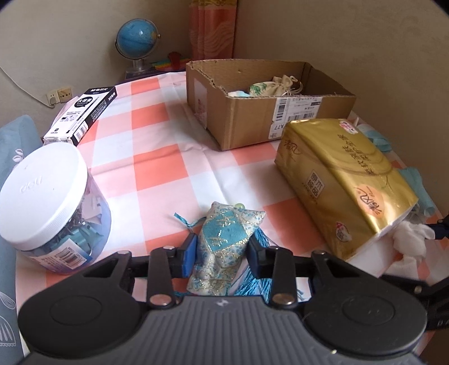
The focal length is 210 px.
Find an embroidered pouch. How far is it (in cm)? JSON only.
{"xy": [224, 238], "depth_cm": 13.2}
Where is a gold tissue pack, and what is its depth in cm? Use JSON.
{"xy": [348, 180], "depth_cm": 14.5}
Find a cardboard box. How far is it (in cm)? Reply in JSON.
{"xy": [252, 123], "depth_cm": 22.3}
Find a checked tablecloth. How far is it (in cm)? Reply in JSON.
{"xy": [157, 157], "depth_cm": 23.6}
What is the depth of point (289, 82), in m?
0.313
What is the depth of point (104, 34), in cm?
75.2
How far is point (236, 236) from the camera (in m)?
0.132
